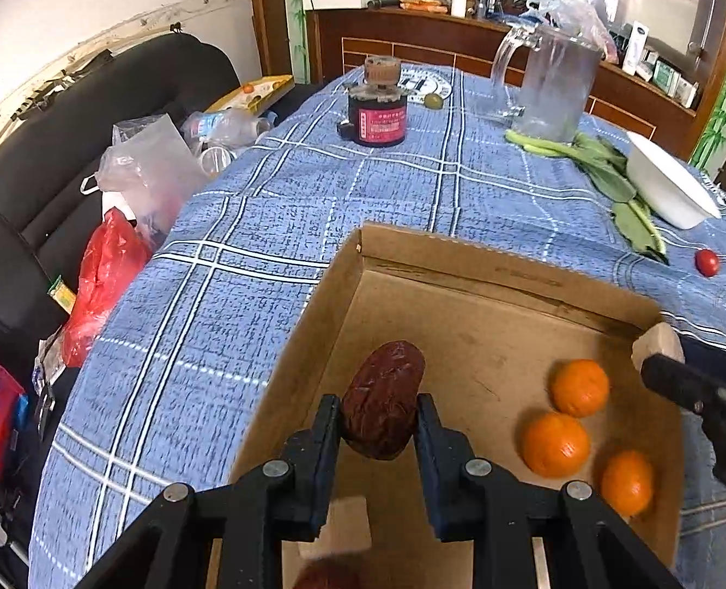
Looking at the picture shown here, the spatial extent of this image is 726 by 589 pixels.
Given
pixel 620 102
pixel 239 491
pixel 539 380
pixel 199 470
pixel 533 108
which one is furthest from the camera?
pixel 620 102

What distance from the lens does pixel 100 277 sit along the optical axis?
436 mm

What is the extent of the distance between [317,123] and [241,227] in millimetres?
171

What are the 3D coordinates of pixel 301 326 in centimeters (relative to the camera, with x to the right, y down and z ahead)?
(-2.8, 1.4, 14.9)

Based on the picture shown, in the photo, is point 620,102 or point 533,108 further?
point 620,102

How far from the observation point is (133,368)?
168mm

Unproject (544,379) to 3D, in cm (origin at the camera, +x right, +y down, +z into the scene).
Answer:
(10.3, 4.7, 16.5)

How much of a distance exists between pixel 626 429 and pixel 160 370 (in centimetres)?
28.2

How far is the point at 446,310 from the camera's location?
7.67 inches

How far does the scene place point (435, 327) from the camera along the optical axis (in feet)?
0.615

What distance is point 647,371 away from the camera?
0.115m

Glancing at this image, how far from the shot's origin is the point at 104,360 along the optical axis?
0.168 metres

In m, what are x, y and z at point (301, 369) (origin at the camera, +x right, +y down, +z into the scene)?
(-0.029, 0.035, 0.152)

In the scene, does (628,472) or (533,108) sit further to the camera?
(533,108)

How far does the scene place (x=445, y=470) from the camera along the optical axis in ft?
0.243

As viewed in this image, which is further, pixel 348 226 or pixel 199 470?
pixel 348 226

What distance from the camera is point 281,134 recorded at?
1.015ft

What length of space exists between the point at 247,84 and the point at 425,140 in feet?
3.353

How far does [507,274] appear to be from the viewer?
6.99 inches

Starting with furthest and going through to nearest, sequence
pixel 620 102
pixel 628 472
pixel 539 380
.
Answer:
1. pixel 620 102
2. pixel 539 380
3. pixel 628 472

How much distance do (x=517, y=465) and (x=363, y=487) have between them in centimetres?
7.7

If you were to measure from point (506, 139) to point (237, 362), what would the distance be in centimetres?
35.6

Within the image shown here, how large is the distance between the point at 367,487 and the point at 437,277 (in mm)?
125
